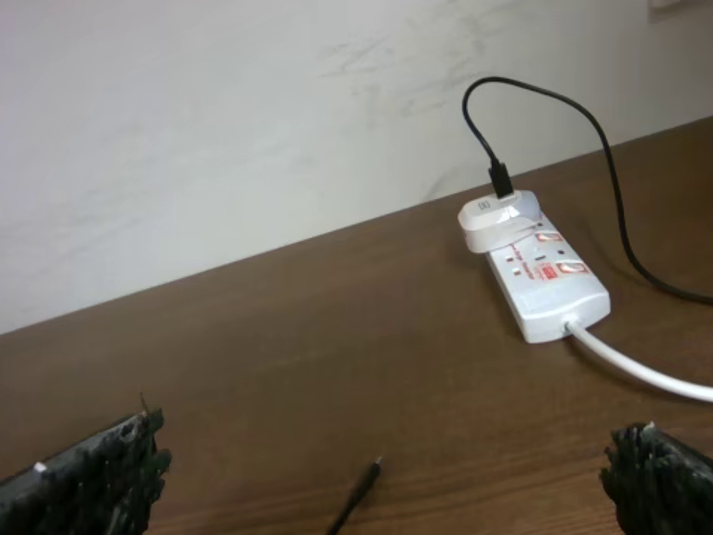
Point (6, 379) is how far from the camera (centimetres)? about 60.3 centimetres
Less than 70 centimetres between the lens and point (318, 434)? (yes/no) yes
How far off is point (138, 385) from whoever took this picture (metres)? about 0.488 metres
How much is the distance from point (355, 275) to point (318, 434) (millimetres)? about 214 millimetres
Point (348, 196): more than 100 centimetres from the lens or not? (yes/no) no
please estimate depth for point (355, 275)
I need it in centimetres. about 52.8 centimetres
